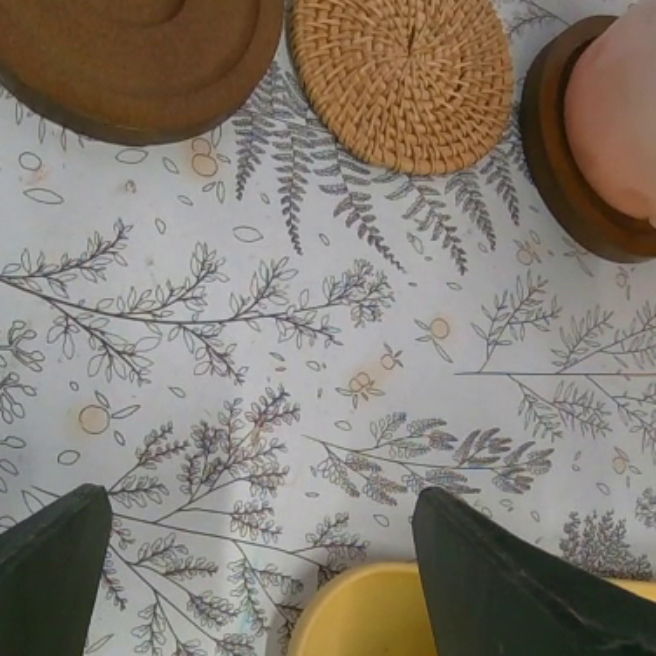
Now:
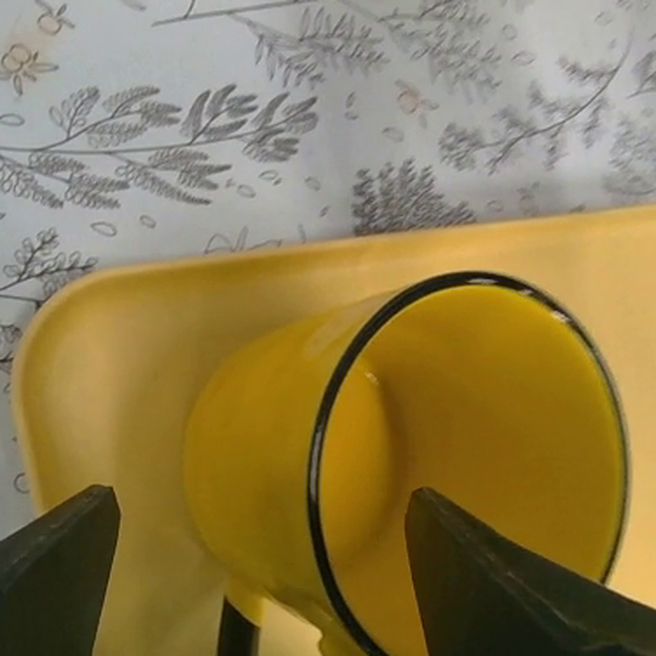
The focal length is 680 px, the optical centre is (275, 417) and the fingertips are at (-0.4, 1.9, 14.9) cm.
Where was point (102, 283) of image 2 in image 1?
[378, 573]
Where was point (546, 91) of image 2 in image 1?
out of view
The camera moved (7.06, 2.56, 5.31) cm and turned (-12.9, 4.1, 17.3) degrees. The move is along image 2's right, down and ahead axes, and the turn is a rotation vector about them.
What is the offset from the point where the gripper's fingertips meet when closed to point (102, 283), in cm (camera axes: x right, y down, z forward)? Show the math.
In image 1: (378, 573)
Lens distortion: small
Corrected for the turn = (378, 573) rotated by (12.9, -4.1, -17.3) degrees = (345, 390)
Disparity in x = 345 - 102 = 243 px
Pixels from centre = 345 - 275 = 70 px
Depth = (focal length × move right - pixels from centre × move ahead) / disparity = (680 × 7.06 - 70 × 5.31) / 243 = (4800.8 - 371.7) / 243 = 4429.1 / 243 = 18.2 cm
Right of the camera = (x - centre x) × depth / focal length = (102 - 275) × 18.2 / 680 = -4.6 cm
Down from the camera = (y - centre y) × depth / focal length = (283 - 417) × 18.2 / 680 = -3.6 cm
From the fingertips = (right, down, depth) - fingertips = (-4.6, -3.6, 18.2) - (-0.4, 1.9, 14.9) = (-4.2, -5.5, 3.3) cm
Between the fingers? no
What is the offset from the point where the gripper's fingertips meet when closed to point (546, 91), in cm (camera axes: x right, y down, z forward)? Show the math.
In image 1: out of view, so can't triangulate
Depth by eye ≈ 27.2 cm
Right of the camera ≈ 11.0 cm
Down from the camera ≈ -13.2 cm
From the fingertips = (right, down, depth) - fingertips = (11.0, -13.2, 27.2) - (-0.4, 1.9, 14.9) = (11.4, -15.1, 12.3) cm
Between the fingers? no
